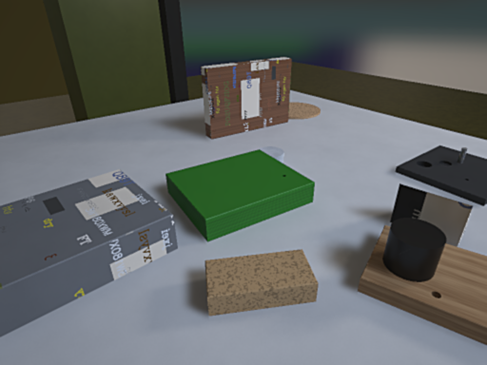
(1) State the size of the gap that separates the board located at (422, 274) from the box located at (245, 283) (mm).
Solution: 33
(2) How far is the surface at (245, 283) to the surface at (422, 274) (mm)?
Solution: 120
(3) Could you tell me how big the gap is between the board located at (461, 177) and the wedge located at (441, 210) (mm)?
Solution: 59
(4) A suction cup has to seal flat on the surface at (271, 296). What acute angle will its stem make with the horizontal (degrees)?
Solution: 0
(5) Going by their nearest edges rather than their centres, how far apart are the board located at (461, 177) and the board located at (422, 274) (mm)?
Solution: 105
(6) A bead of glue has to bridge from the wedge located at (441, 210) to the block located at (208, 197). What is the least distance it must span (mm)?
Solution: 76
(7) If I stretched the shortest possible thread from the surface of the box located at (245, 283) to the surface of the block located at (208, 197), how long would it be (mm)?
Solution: 43
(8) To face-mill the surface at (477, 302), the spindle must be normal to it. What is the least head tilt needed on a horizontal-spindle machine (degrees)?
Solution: 90
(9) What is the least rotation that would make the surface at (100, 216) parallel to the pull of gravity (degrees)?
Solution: 90
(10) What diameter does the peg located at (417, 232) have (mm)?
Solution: 35
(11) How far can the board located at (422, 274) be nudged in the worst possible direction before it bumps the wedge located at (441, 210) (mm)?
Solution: 19
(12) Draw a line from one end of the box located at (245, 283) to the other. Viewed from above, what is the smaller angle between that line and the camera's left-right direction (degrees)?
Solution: 9
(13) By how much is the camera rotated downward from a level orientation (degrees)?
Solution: 29
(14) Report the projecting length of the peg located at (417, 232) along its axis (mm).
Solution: 29
